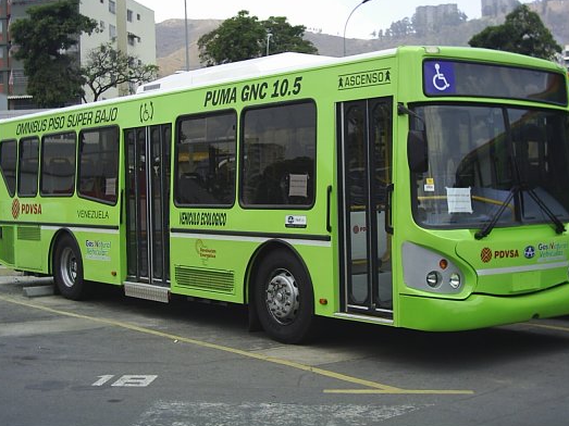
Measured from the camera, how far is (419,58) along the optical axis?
7514mm

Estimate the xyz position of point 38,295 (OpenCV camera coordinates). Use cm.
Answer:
(-426, 142, 1400)

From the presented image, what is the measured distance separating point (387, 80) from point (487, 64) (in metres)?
1.06

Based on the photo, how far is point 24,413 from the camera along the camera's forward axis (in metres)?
6.37

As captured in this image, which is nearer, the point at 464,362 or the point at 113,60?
the point at 464,362

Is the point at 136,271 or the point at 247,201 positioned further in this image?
the point at 136,271

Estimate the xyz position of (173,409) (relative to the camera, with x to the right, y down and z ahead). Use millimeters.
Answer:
(-879, 1555, 6424)

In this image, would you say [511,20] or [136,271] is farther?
[511,20]

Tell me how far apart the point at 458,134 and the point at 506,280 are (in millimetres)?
1456

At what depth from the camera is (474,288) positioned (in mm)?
7401

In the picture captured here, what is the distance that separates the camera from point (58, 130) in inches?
528

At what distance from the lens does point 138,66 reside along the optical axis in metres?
71.3

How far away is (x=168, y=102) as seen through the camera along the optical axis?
1088cm

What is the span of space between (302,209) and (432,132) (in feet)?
5.86

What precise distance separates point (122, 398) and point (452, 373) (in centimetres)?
299

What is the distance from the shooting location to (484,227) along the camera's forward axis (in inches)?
296

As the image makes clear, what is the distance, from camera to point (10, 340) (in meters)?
9.61

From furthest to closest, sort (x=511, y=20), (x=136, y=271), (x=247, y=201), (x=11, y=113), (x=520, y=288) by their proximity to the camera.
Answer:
(x=511, y=20) > (x=11, y=113) > (x=136, y=271) > (x=247, y=201) > (x=520, y=288)

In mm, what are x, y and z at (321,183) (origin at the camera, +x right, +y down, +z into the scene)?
(387, -313, 8425)

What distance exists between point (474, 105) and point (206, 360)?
3.73m

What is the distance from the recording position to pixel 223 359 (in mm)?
8400

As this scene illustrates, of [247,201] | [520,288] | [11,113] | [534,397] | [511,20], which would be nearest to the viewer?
[534,397]

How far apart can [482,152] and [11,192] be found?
32.3 ft
